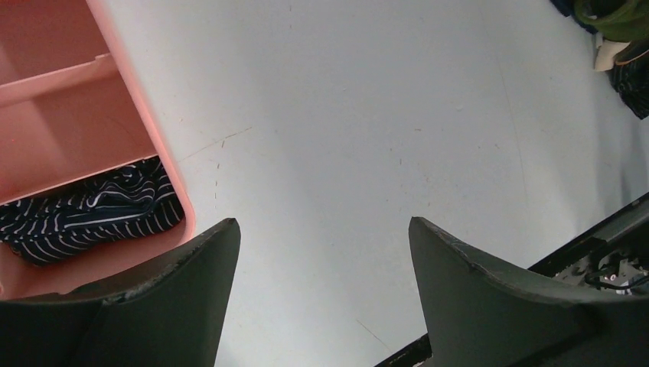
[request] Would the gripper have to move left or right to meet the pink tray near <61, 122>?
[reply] Left.
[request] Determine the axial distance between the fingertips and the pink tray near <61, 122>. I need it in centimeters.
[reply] 10.7 cm.
